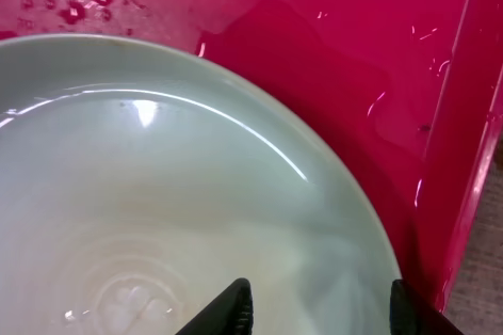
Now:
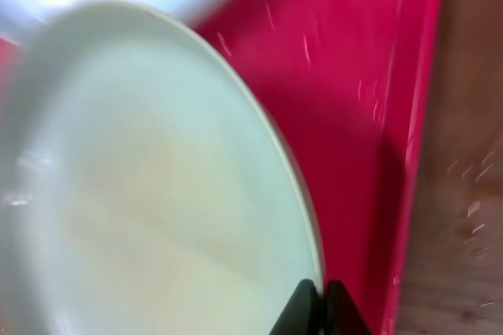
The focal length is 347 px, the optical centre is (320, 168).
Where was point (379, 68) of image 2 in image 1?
out of view
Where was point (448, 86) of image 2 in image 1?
out of view
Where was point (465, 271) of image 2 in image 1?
out of view
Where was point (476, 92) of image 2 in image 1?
out of view
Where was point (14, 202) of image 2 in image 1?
out of view
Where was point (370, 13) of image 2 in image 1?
out of view
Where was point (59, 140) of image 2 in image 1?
out of view
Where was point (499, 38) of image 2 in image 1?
out of view
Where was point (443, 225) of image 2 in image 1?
out of view
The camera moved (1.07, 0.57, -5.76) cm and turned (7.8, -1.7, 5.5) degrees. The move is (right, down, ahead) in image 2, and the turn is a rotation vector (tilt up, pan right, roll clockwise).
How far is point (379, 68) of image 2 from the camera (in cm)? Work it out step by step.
In image 1: out of view, so can't triangulate
Depth ≈ 17.2 cm
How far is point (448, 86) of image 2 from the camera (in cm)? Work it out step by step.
In image 1: out of view, so can't triangulate
Depth ≈ 17.2 cm
